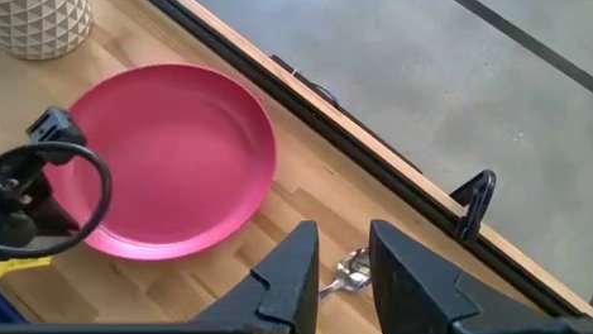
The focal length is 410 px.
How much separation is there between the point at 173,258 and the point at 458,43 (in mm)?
1606

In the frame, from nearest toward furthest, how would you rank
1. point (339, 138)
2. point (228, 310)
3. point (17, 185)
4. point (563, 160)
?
point (228, 310) → point (17, 185) → point (339, 138) → point (563, 160)

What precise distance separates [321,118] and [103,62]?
0.991ft

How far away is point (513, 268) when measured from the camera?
47.4 centimetres

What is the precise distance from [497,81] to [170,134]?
1.50 meters

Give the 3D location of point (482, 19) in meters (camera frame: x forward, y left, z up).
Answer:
(1.746, -0.807, 0.639)

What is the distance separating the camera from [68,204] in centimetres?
44.5

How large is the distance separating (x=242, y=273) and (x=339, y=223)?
128 mm

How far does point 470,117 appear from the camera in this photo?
155.3 cm

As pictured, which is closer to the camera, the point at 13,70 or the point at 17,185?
the point at 17,185

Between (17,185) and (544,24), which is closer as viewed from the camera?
(17,185)

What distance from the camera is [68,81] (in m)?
0.54

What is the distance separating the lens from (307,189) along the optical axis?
0.51 meters

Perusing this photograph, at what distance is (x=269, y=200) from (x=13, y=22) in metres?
0.36

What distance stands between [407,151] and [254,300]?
4.841 feet

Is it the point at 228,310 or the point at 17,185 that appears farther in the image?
the point at 17,185

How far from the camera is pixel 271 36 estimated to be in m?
1.64

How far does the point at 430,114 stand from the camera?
5.068 ft

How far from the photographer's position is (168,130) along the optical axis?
1.700 ft

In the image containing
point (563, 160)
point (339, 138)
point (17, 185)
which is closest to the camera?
point (17, 185)

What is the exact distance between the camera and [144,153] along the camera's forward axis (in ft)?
1.66

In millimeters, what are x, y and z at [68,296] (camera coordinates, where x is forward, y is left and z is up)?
(444, 244, -139)

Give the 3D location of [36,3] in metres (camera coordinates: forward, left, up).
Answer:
(0.466, 0.293, 0.185)
